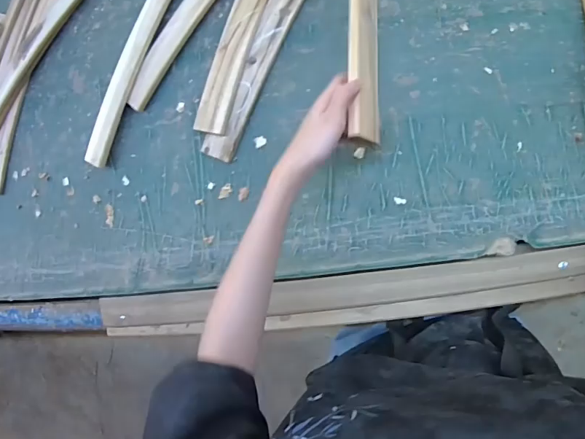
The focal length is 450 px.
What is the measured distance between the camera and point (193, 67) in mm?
582

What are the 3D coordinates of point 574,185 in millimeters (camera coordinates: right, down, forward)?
(334, -43, 460)

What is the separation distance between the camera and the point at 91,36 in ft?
2.061

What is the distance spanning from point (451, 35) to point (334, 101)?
8.31 inches

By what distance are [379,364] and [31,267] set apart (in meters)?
0.591

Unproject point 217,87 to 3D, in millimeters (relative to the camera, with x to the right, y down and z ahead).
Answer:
(-102, -164, 551)

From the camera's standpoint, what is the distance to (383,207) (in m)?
0.515

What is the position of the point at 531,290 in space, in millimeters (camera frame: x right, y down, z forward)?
(288, 89, 488)

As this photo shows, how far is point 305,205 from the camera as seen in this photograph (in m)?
0.543

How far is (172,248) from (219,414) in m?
0.319

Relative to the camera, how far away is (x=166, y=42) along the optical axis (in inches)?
22.61

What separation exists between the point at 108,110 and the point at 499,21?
0.539m

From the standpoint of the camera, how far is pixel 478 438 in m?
0.192

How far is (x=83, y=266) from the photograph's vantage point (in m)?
0.602

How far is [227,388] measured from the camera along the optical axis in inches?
12.70

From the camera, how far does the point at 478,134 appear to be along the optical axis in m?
0.498
